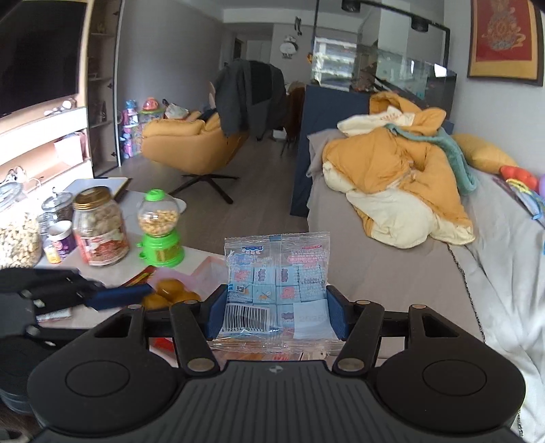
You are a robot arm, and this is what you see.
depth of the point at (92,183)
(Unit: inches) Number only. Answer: 37.3
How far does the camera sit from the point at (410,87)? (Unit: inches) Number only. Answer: 52.2
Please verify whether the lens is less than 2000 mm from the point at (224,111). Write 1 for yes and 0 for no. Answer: 1
